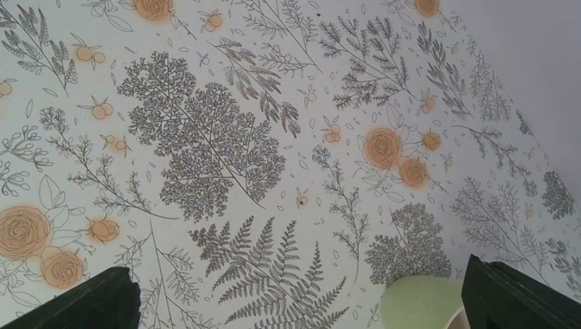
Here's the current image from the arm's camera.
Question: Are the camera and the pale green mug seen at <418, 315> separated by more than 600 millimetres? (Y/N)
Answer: N

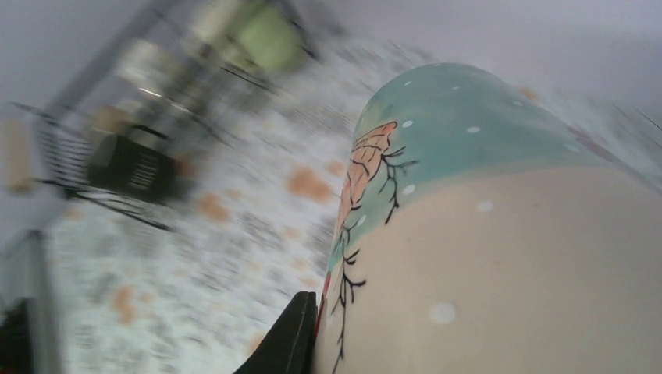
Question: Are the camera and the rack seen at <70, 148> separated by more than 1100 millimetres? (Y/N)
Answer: N

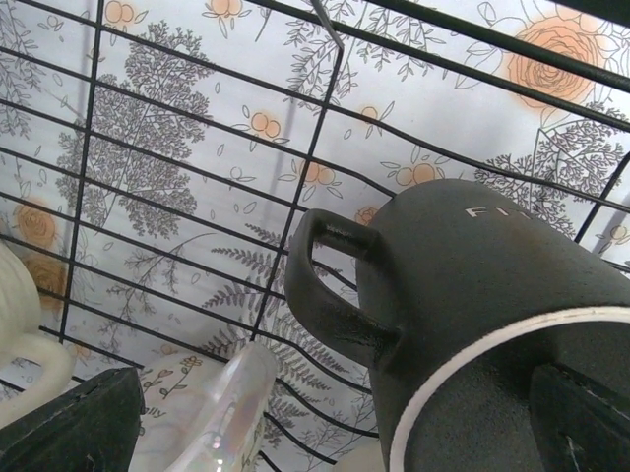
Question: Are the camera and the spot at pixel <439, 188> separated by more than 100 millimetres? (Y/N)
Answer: Y

